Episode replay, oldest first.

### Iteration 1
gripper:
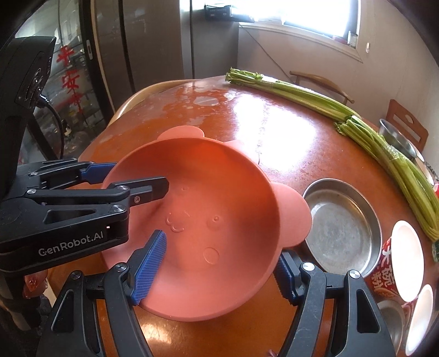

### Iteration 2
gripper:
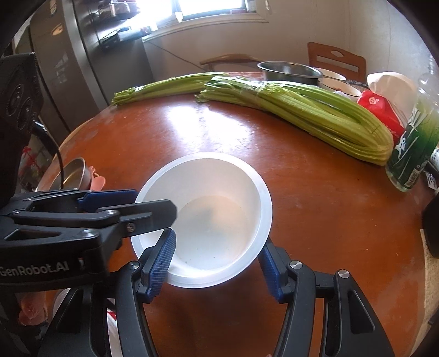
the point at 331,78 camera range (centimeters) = 28.2
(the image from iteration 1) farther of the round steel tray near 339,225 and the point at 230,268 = round steel tray near 339,225
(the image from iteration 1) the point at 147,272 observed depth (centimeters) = 7.7
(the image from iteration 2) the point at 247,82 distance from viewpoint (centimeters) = 27.6
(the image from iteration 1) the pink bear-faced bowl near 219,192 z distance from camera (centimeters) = 13.9
